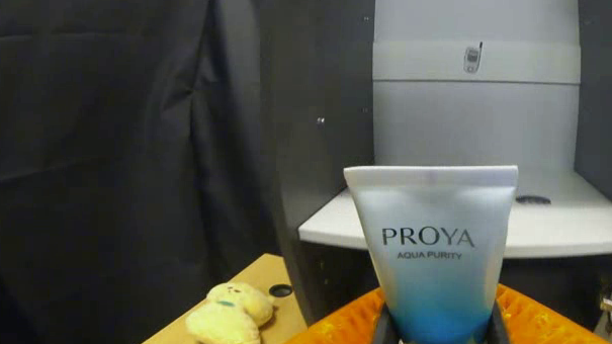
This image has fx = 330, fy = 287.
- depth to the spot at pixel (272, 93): 291 millimeters
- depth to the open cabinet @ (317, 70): 355 millimeters
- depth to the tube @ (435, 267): 92 millimeters
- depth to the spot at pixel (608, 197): 261 millimeters
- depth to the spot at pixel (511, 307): 98 millimeters
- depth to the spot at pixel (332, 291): 400 millimeters
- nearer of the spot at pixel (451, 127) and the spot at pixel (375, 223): The spot at pixel (375, 223)
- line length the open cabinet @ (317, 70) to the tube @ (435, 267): 310 millimeters
